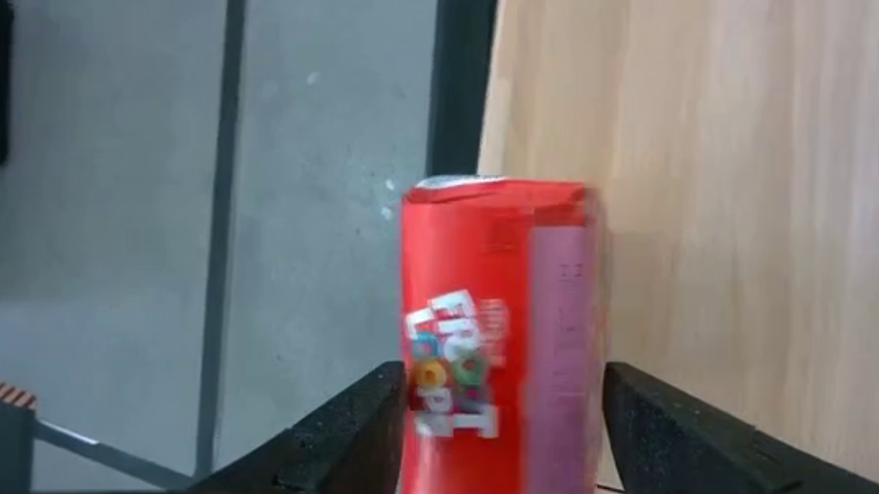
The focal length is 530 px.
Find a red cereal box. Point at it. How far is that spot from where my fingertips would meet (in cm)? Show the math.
Where the fingertips would meet: pixel (507, 384), depth: about 11.0 cm
Red cereal box: pixel (503, 341), depth: about 9.5 cm
Forward = object depth - fingertip depth = 9.5 - 11.0 = -1.5 cm
Right of the fingertips: about -0.2 cm
Down from the fingertips: about -1.0 cm
Total distance = sqrt(forward^2 + right^2 + down^2) = sqrt((-1.5)^2 + (-0.2)^2 + (-1.0)^2) = 1.8 cm
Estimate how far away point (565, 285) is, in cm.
9.5
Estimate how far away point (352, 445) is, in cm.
7.0
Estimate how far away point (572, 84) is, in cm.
21.5
